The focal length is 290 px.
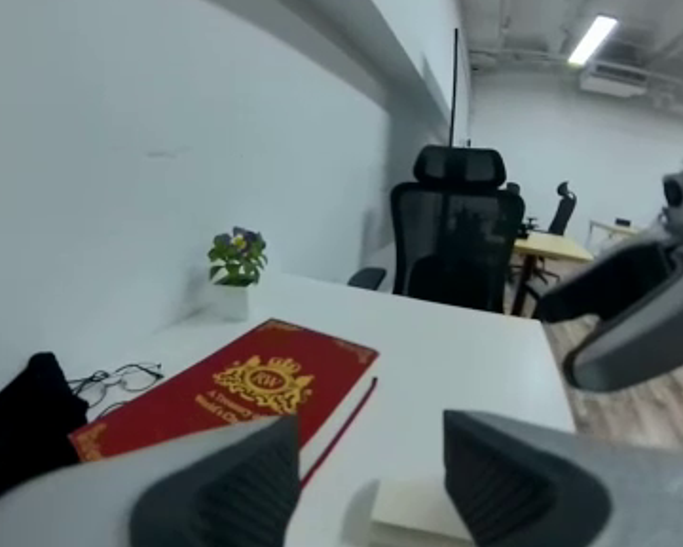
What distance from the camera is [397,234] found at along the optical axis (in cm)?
105.7

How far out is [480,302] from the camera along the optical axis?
0.992 meters

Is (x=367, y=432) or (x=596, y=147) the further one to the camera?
(x=596, y=147)

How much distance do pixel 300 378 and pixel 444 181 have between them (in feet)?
3.165

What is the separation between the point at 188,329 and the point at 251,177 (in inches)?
12.64

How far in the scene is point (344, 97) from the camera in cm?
82.6

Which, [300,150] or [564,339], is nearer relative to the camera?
[300,150]

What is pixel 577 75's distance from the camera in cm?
288.9

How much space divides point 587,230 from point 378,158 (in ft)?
13.362

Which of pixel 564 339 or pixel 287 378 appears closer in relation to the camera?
pixel 287 378

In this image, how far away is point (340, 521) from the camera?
175 mm

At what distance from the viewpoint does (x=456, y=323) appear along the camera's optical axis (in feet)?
1.570

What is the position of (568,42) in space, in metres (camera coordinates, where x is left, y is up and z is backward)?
(-2.675, 2.825, -2.292)

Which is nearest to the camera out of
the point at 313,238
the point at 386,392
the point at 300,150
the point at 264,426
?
the point at 264,426

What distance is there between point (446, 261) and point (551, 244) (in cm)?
87.3

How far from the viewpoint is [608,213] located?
10.400 feet

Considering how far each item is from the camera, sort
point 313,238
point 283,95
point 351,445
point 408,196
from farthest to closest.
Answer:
point 408,196 → point 313,238 → point 283,95 → point 351,445

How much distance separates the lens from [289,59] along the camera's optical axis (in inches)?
22.68

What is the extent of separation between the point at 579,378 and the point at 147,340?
1.685 feet

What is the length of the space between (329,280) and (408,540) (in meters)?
0.823

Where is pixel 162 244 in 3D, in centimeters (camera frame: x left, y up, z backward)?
(28.4, 4.7, -41.7)

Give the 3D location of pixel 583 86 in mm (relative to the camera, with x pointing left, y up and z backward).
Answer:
(-3407, 2722, -2867)

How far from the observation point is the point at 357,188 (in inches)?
40.73
